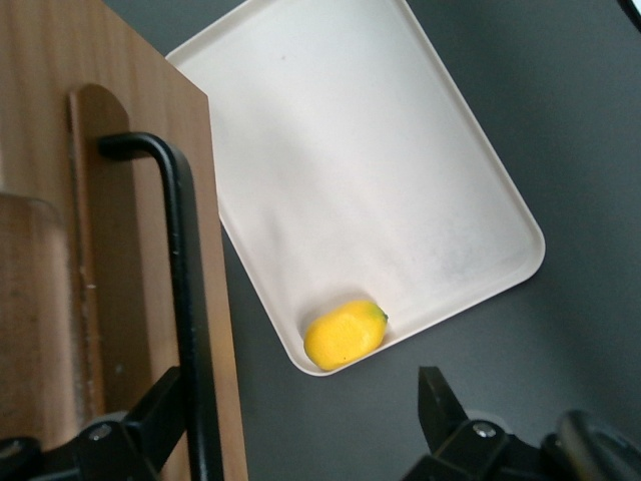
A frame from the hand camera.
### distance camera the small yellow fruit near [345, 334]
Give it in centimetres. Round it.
35 centimetres from the camera.

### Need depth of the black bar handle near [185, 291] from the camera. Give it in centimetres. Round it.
About 13 centimetres.

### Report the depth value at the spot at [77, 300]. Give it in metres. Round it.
I'd estimate 0.13 metres.

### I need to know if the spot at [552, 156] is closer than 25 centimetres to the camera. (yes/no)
No

